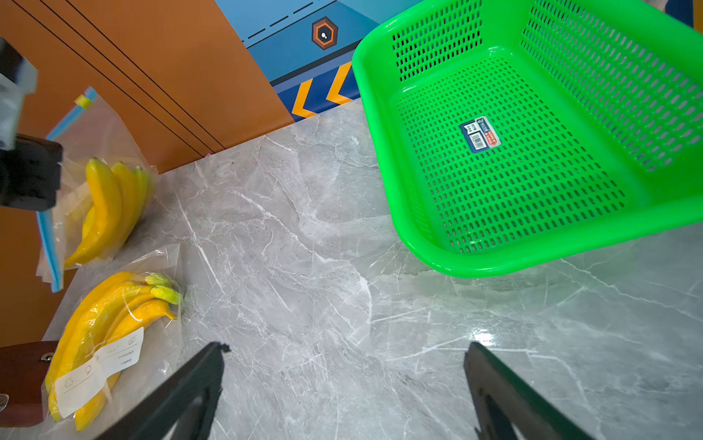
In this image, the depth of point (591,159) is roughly 0.272 m.
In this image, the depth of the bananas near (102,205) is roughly 0.425 m.
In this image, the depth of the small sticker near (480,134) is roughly 0.336 m.
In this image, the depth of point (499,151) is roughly 0.318 m.
